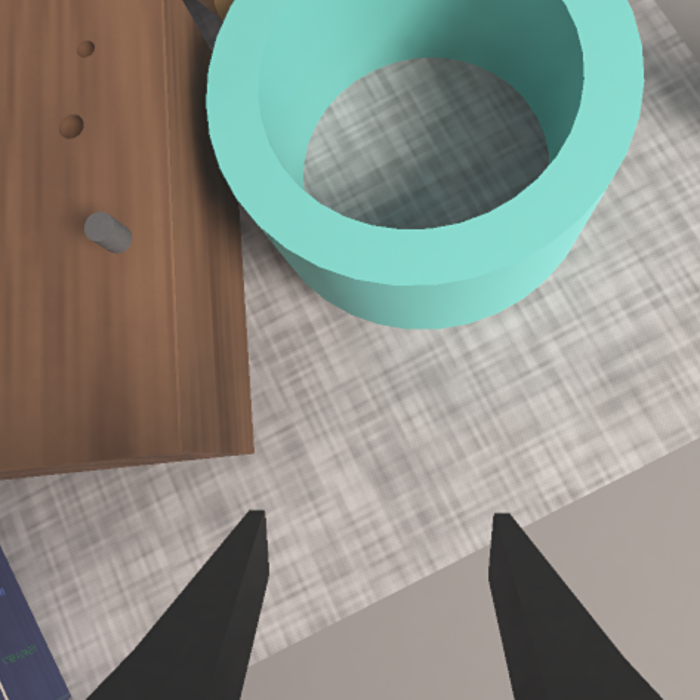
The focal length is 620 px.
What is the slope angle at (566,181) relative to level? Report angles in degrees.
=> 0
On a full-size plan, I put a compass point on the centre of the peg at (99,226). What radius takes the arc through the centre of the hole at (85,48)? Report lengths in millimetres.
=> 51
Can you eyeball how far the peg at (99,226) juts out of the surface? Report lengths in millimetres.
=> 8
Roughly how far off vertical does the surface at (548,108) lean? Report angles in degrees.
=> 0
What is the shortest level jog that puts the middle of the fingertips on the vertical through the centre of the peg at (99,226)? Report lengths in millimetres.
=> 89
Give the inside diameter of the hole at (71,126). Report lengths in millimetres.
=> 6
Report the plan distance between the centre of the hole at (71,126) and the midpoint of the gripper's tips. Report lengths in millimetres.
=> 120
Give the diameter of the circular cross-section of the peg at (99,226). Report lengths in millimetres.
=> 7
